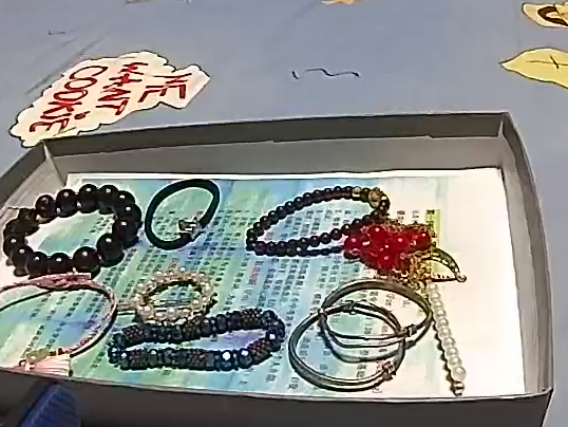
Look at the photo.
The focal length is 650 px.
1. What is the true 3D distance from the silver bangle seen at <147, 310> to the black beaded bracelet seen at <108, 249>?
5.1 centimeters
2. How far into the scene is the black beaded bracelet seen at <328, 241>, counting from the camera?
31.4 centimeters
